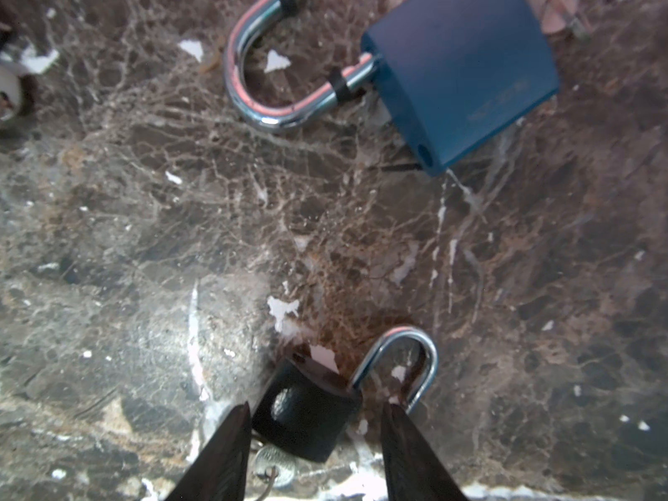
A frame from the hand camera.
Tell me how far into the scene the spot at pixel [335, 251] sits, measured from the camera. 101 mm, roughly.
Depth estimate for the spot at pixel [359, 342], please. That's 105 mm.
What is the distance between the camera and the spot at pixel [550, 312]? About 107 mm.
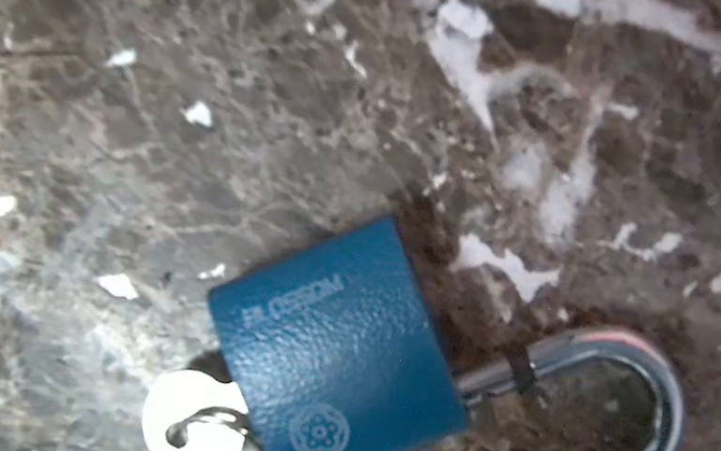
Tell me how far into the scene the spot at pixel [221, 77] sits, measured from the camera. 119 mm, roughly.
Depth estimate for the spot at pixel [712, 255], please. That's 107 mm.
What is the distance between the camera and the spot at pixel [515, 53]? About 111 mm.
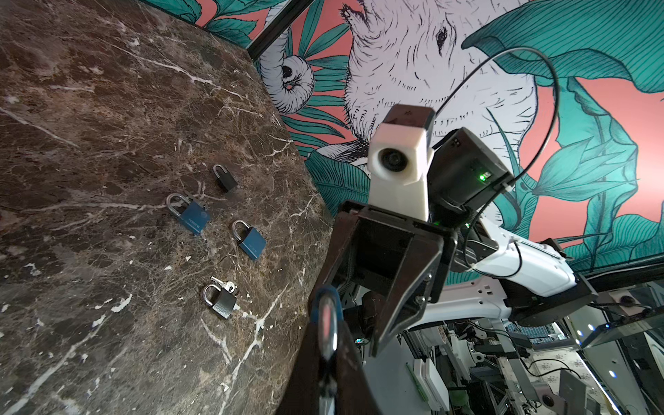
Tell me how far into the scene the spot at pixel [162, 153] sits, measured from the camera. 360 mm, roughly.
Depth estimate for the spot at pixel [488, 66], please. That's 574 mm.
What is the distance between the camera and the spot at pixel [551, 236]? About 618 mm.
